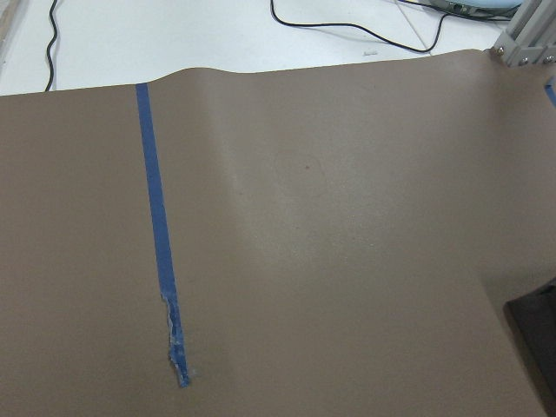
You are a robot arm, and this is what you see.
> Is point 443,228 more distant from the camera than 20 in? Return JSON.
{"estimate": false}
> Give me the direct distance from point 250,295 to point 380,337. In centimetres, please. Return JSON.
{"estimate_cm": 8.9}
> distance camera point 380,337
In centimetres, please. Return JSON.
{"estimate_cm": 26.5}
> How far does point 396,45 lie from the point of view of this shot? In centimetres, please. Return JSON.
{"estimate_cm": 60.5}
